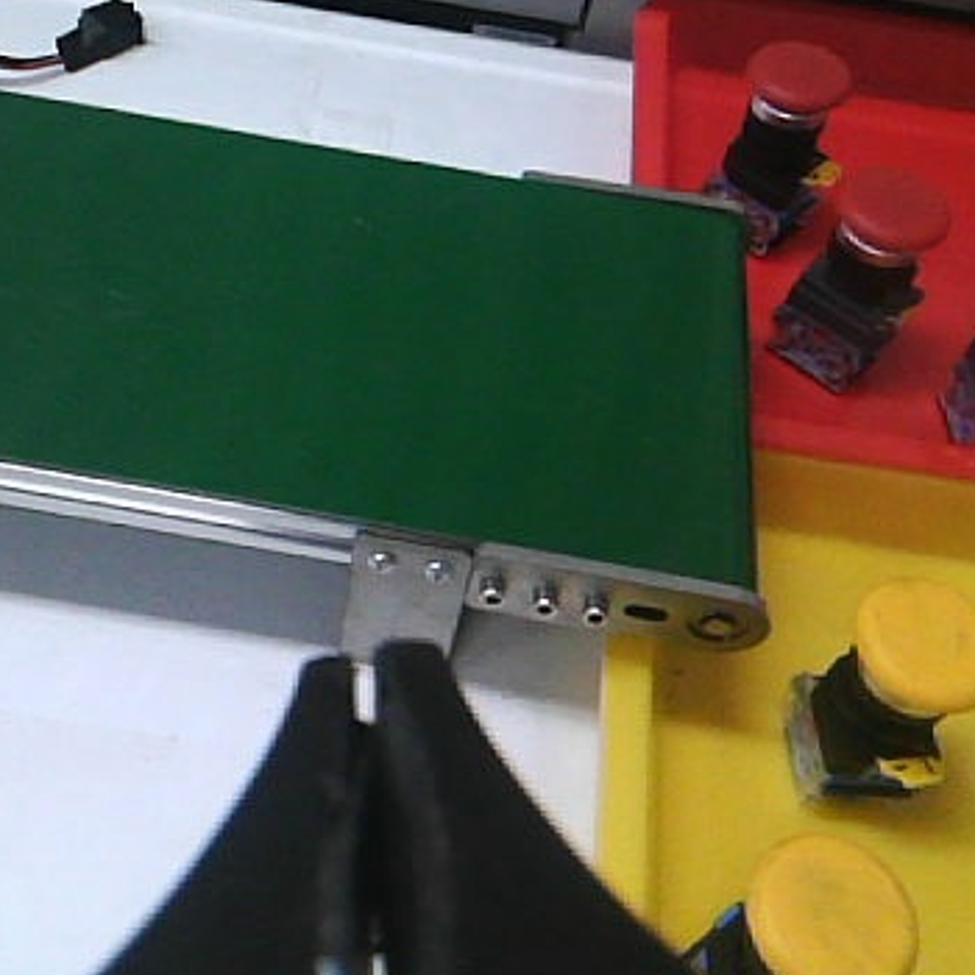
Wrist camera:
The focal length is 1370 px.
Operator: The yellow button near column 828, row 915 stays where it is. Does the red button near column 803, row 79 need to move up or down in the image to get there?
Robot: down
Operator: Looking at this shot, are the fingertips on the right side of the red button near column 803, row 79?
Robot: nope
Operator: Which side of the frame must the yellow button near column 828, row 915 be shifted toward so it is in line with the gripper?
Robot: left
